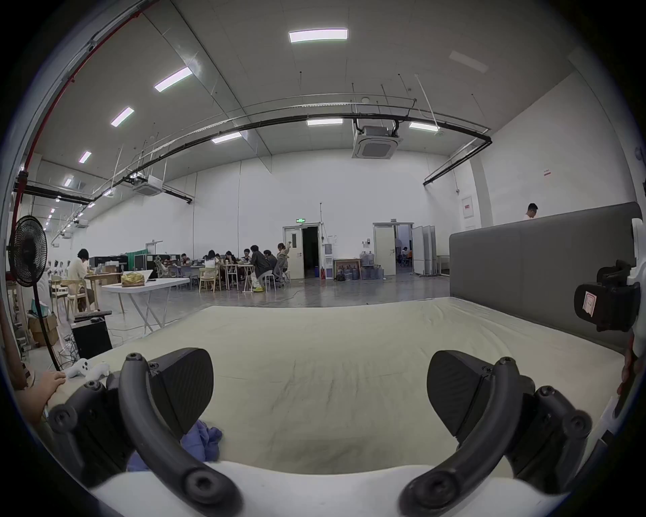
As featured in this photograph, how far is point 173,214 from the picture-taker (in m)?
7.409

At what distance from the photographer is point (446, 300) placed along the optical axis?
121.8 centimetres

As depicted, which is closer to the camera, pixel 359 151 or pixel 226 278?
pixel 359 151

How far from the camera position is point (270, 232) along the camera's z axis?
7.440 m

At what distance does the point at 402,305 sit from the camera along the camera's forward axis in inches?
49.18

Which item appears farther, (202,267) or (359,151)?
(202,267)

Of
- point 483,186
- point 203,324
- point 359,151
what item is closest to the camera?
point 203,324

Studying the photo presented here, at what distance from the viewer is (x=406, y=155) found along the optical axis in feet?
23.733

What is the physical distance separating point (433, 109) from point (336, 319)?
6558 mm

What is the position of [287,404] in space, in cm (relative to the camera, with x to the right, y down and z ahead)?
(-9.0, 36.6, 38.8)

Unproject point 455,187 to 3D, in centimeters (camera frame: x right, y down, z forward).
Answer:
(624.2, -337.6, 722.2)

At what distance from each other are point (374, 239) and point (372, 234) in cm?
21.6

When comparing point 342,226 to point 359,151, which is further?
point 342,226

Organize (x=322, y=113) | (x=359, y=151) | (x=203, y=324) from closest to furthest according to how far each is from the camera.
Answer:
1. (x=203, y=324)
2. (x=359, y=151)
3. (x=322, y=113)

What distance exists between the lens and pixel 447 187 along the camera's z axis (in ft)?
23.748

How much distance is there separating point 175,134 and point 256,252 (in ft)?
16.768

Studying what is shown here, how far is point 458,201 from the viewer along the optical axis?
721.0 cm

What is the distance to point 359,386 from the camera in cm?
45.3

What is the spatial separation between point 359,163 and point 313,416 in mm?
8372

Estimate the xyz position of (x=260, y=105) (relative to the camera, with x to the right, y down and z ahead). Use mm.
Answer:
(-1768, -4397, 4098)

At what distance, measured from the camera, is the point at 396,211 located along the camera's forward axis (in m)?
7.345

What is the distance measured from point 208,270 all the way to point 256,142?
14.927ft

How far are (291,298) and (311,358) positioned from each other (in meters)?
3.719
